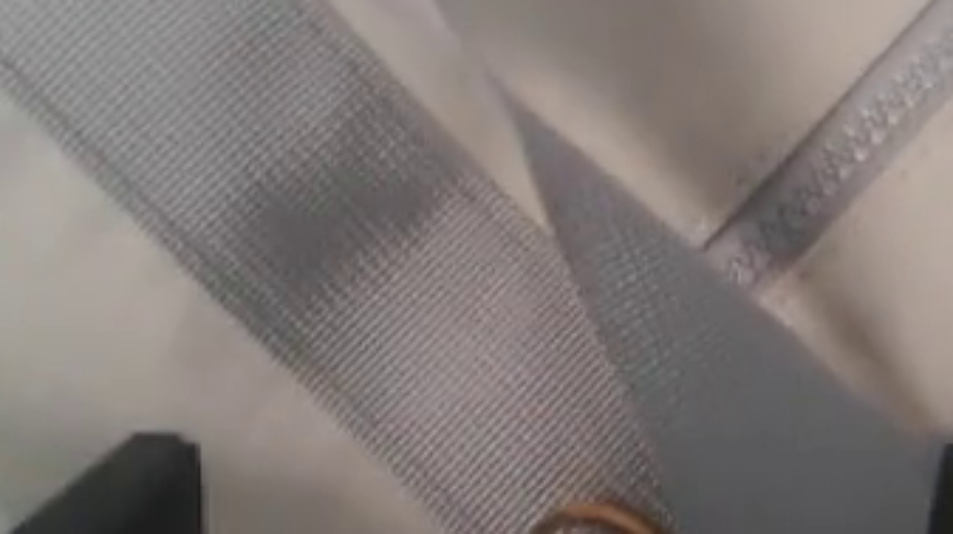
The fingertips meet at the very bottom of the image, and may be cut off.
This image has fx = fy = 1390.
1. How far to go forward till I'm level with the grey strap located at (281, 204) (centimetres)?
approximately 6.5 centimetres
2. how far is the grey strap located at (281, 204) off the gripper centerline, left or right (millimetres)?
left: 38 millimetres
